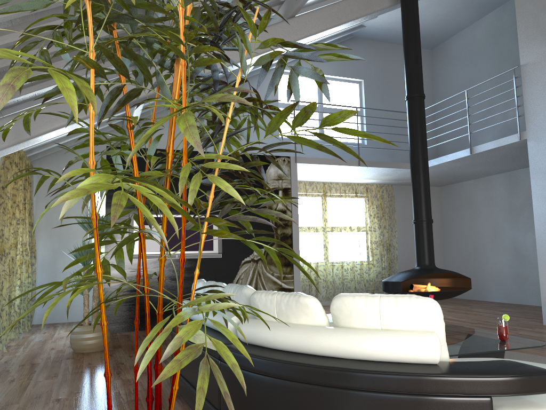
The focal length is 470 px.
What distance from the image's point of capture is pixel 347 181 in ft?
31.9

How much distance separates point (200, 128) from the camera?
158 centimetres

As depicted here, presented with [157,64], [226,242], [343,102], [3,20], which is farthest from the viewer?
[343,102]

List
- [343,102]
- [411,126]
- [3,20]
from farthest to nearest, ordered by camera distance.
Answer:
[343,102] > [411,126] > [3,20]

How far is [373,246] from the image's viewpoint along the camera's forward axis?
1576cm

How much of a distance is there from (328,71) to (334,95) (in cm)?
52

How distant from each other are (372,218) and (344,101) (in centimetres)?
650

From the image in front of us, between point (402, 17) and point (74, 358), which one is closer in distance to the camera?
point (74, 358)

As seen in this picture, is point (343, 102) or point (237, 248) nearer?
point (237, 248)

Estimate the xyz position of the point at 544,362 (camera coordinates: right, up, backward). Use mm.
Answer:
(2304, -1334, -4018)

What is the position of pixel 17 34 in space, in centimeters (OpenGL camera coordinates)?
(-214, 143, -397)

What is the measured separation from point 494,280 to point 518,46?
14.8 feet

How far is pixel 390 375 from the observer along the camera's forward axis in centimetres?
180

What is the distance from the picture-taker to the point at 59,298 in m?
1.10

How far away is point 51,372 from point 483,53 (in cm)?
956

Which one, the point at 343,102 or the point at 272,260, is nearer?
the point at 272,260

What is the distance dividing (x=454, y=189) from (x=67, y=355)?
27.8 feet

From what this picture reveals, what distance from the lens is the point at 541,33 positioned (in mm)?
6298

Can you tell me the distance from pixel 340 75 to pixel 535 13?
173 inches

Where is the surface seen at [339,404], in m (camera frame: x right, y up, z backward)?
(0.26, -0.79, -1.87)

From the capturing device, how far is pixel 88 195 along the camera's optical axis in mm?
1257

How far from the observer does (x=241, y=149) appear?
1733 mm

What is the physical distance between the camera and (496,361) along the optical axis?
6.22 ft
